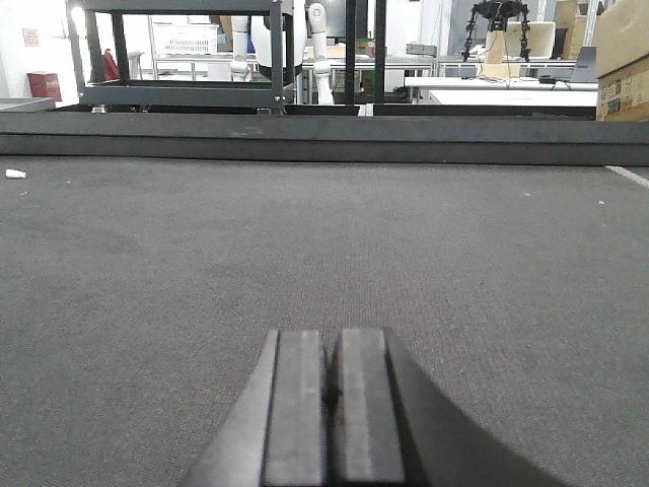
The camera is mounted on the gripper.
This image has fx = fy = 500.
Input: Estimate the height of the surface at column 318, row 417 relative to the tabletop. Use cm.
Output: 15.7
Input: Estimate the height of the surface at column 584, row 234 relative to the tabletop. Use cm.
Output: 0.0
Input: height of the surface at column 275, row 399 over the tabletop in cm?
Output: 15.7
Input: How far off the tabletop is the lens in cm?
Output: 21.7
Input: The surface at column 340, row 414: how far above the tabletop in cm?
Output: 15.6
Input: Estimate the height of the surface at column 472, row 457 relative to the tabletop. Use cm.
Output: 15.7
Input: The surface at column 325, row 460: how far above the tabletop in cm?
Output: 15.7
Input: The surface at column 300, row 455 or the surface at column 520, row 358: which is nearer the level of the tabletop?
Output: surface at column 520, row 358
